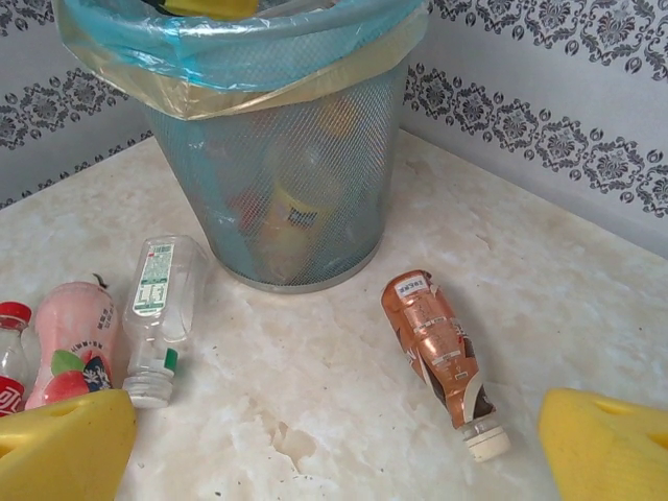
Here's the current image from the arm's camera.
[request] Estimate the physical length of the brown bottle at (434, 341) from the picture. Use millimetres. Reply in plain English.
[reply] The object referred to as the brown bottle at (434, 341) is roughly 165 millimetres long.
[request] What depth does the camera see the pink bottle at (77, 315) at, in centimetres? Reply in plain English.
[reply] In camera coordinates, the pink bottle at (77, 315) has a depth of 36.4 centimetres.
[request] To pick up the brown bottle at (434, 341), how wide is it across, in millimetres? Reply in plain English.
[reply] Measured across, the brown bottle at (434, 341) comes to 48 millimetres.
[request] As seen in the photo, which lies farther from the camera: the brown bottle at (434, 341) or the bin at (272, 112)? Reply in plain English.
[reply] Of the brown bottle at (434, 341) and the bin at (272, 112), the one farther from the camera is the brown bottle.
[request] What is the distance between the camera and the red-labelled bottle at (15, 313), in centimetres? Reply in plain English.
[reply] The red-labelled bottle at (15, 313) lies at roughly 39.7 centimetres from the camera.
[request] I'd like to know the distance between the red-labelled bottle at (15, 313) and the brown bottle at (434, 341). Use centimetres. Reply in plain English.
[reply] Straight-line distance, the red-labelled bottle at (15, 313) to the brown bottle at (434, 341): 40.0 centimetres.
